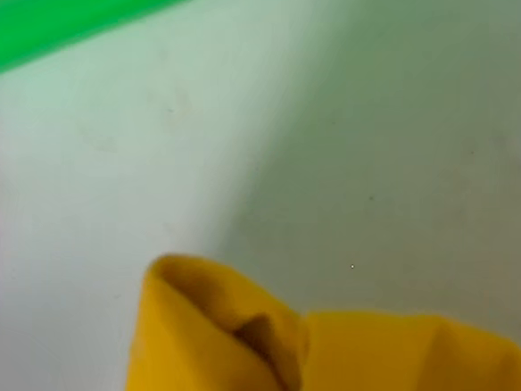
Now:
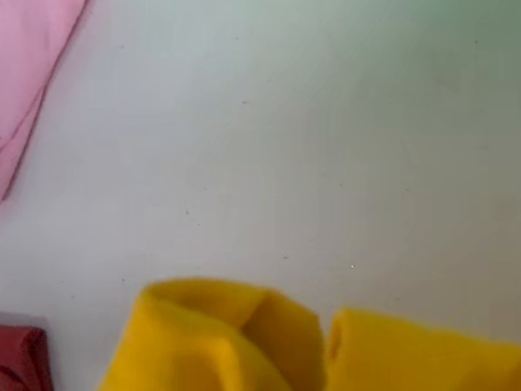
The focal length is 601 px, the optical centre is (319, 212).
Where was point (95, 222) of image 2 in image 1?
out of view
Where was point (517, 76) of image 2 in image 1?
[317, 225]
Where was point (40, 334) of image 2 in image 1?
out of view
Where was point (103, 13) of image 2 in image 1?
out of view
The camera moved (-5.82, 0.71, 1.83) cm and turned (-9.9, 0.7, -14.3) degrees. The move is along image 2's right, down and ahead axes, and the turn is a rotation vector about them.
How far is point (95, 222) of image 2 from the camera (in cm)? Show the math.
In image 1: out of view, so can't triangulate
Depth ≈ 28.6 cm
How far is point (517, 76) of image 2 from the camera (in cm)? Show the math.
In image 1: (317, 225)
Lens distortion: small, but non-square pixels can throw off triangulation
Depth ≈ 17.7 cm
